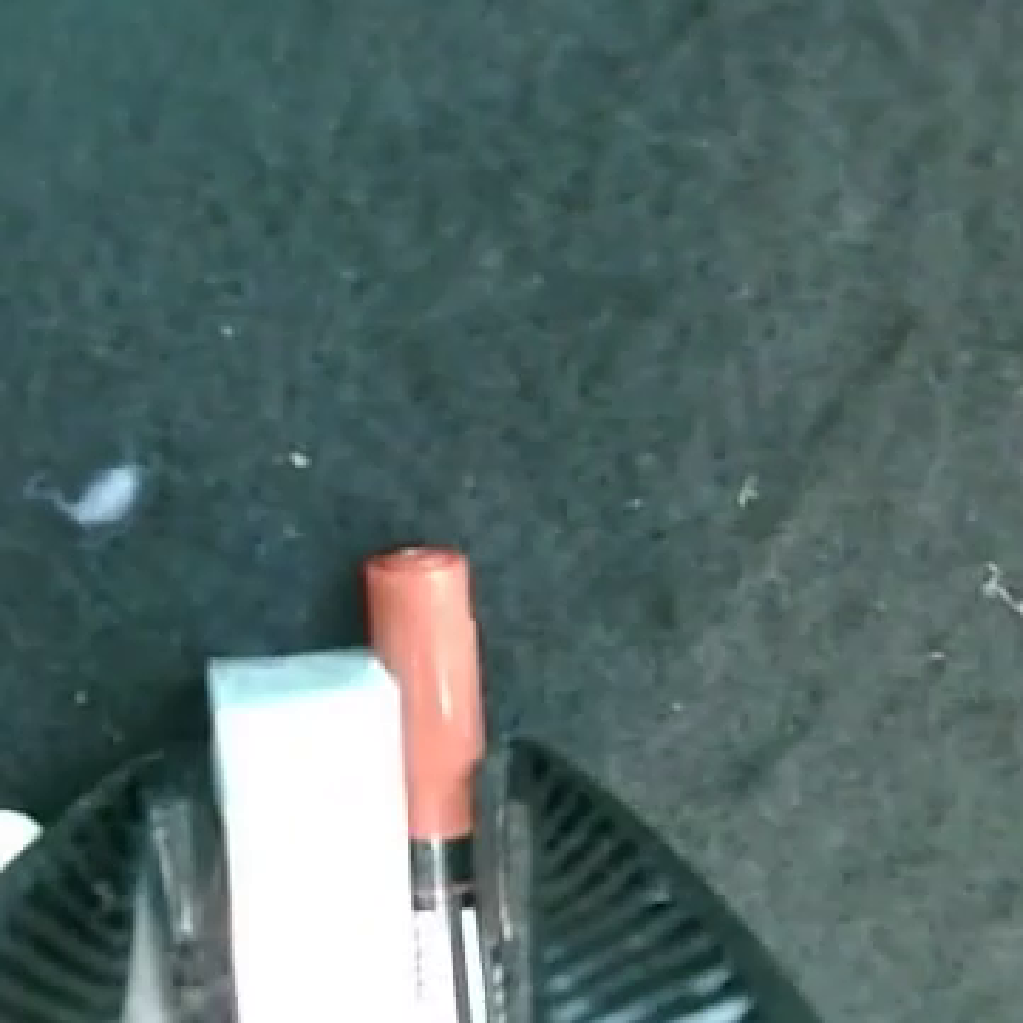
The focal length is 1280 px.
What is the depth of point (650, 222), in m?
0.129
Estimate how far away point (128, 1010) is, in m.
0.095
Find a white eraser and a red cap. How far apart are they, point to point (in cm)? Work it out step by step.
White eraser: at (307, 726), depth: about 11.4 cm
Red cap: at (420, 593), depth: about 12.5 cm
Gap across the image: about 1.6 cm
Depth gap = 12.5 - 11.4 = 1.1 cm
Straight-line distance = sqrt(gap across the image^2 + depth gap^2) = sqrt(1.6^2 + 1.1^2) = 1.9 cm
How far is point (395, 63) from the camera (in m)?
0.121
